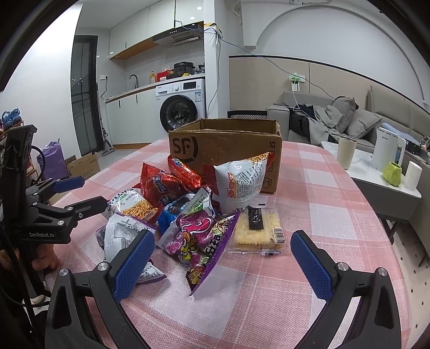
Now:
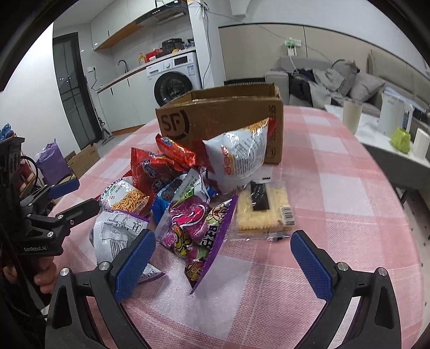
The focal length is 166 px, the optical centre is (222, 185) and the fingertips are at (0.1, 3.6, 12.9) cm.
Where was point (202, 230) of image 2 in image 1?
[208, 238]
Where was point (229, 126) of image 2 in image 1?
[234, 156]
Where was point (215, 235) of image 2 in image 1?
[217, 244]
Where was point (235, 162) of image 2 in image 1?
[238, 186]
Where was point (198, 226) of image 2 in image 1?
[204, 235]
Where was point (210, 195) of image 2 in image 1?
[215, 213]
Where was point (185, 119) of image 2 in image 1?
[195, 145]
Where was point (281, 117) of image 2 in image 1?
[279, 152]
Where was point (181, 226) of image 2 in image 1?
[191, 232]
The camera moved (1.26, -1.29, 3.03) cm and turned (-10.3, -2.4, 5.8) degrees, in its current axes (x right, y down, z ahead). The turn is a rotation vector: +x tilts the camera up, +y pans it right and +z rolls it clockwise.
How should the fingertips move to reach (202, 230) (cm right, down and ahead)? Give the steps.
Match in image 1: (208, 238)
Lens distortion: small
With the camera's turn undone = (208, 238) rotated by (10.3, 2.4, -5.8) degrees = (219, 207)
Disparity in y = 207 - 230 = -23 px
Pixels from centre = 207 - 185 = 22 px
Depth = (focal length * move down - pixels from centre * move ahead) / disparity = (166 * (-1.29) - 22 * 3.03) / (-23) = (-214.14 - 66.66) / (-23) = -280.8 / (-23) = 12.2 cm
Right of the camera = (x - centre x) * depth / focal length = (202 - 222) * 12.2 / 166 = -1.5 cm
Down from the camera = (y - centre y) * depth / focal length = (230 - 185) * 12.2 / 166 = 3.3 cm
Offset = (right, down, depth) - fingertips = (-1.5, 3.3, 12.2) - (0.1, 3.6, 12.9) = (-1.6, -0.3, -0.7) cm
Would the fingertips close on that exact spot? yes
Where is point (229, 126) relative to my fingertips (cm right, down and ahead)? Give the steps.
Match in image 1: (234, 156)
Lens distortion: small
With the camera's turn undone = (234, 156) rotated by (10.3, 2.4, -5.8) degrees = (237, 122)
Disparity in x = 237 - 229 = 8 px, too small to triangulate
Depth ~ 24.8 cm
Right of the camera ~ 1.1 cm
Down from the camera ~ -9.4 cm
Offset = (right, down, depth) - fingertips = (1.1, -9.4, 24.8) - (0.1, 3.6, 12.9) = (1.0, -13.0, 11.9) cm
Would the fingertips close on that exact spot? no
